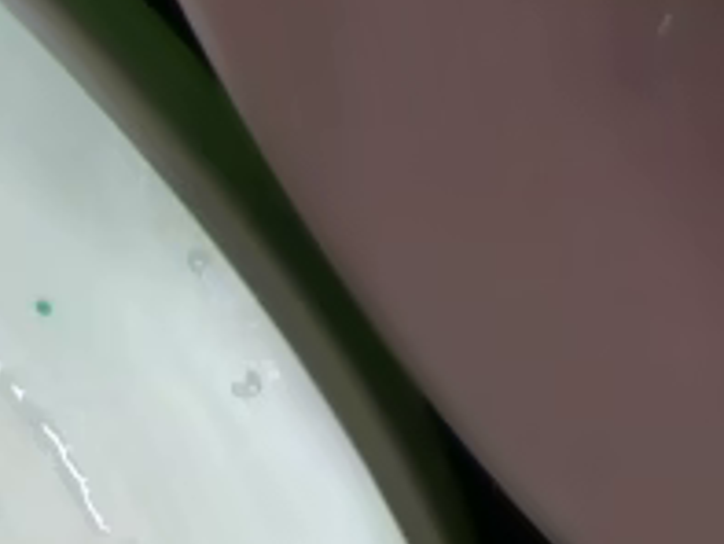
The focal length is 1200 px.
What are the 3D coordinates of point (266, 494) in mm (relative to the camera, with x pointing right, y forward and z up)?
(-7, 89, -16)

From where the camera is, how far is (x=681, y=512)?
71 millimetres

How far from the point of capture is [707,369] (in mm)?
68

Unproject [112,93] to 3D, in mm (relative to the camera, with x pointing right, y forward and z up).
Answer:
(-15, 75, 11)

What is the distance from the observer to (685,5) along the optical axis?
0.06m

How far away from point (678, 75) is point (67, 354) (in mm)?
48

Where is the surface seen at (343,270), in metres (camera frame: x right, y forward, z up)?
(-0.001, 0.073, 0.000)

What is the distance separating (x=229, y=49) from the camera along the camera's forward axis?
6.8 cm

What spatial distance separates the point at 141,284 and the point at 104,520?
0.92 inches

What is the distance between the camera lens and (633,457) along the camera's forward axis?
7.0cm

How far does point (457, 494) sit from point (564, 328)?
20 mm

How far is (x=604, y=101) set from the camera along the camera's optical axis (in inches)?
2.50

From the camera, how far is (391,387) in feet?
0.27

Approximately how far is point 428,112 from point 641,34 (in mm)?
12

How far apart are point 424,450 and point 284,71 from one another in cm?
2.8

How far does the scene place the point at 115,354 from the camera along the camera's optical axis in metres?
0.09

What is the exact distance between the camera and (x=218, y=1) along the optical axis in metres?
0.07
